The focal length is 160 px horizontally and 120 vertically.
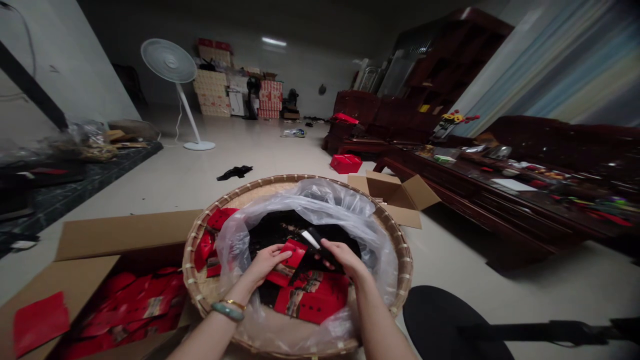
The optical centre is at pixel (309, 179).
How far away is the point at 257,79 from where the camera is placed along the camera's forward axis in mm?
3716

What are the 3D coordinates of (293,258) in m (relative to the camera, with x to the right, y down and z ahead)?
(-0.040, 0.268, 0.399)

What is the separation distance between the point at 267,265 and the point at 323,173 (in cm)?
149.0

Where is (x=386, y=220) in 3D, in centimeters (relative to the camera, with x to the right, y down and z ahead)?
(29.9, 21.0, 60.0)

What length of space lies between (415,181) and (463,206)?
452 mm

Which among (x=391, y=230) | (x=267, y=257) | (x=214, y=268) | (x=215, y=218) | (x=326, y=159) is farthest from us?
(x=326, y=159)

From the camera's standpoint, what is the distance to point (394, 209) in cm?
89.6

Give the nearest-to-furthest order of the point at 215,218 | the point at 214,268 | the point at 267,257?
the point at 267,257
the point at 214,268
the point at 215,218

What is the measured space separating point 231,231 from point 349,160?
5.503 ft

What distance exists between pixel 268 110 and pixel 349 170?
4.062 m

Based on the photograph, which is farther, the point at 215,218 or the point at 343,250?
the point at 215,218

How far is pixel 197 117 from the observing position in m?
4.105

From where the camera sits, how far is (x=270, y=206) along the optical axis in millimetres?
442

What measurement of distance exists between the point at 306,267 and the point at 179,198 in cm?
134.3

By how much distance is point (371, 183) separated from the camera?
70.46 inches

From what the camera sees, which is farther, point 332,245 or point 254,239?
point 254,239

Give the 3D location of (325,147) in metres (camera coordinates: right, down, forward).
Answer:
(0.267, -0.688, 2.482)

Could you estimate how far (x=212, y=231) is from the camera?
0.484m

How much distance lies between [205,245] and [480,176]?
226.7cm

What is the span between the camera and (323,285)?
1.311 ft

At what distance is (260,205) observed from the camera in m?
0.460

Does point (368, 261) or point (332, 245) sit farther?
point (368, 261)

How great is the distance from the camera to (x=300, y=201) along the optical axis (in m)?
0.465
